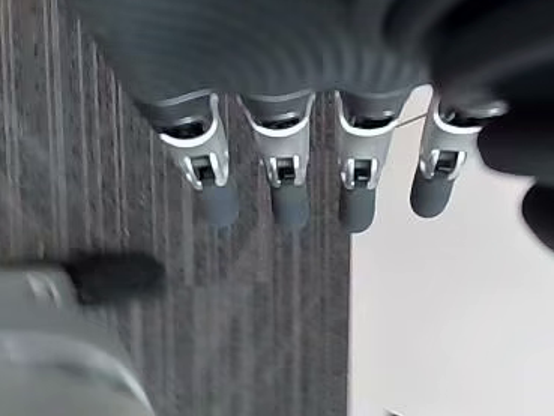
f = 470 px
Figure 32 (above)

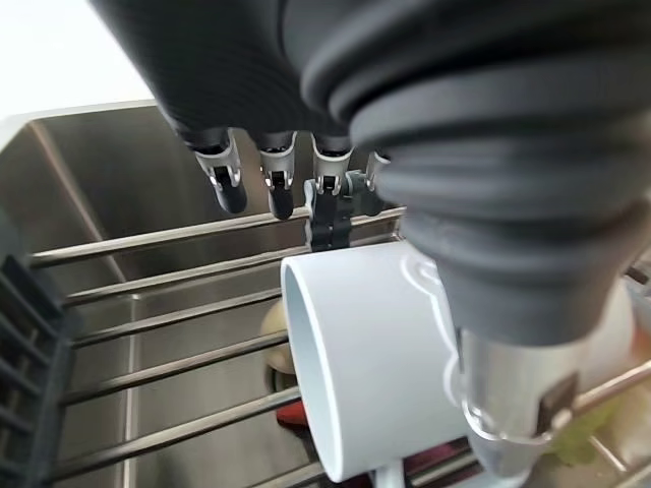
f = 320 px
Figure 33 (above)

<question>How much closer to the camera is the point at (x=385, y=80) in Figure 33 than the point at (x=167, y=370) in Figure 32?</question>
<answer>22.0 inches</answer>
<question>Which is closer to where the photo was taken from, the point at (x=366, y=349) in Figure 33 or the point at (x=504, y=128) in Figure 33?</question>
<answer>the point at (x=504, y=128) in Figure 33</answer>
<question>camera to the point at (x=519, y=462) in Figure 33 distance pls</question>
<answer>3.3 inches</answer>
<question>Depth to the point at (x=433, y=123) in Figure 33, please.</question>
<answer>2.1 inches</answer>
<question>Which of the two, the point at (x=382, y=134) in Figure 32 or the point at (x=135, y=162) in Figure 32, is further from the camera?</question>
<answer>the point at (x=135, y=162) in Figure 32</answer>
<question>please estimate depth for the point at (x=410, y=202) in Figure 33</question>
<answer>2.5 inches</answer>
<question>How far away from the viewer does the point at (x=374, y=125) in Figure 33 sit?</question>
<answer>2.4 inches</answer>
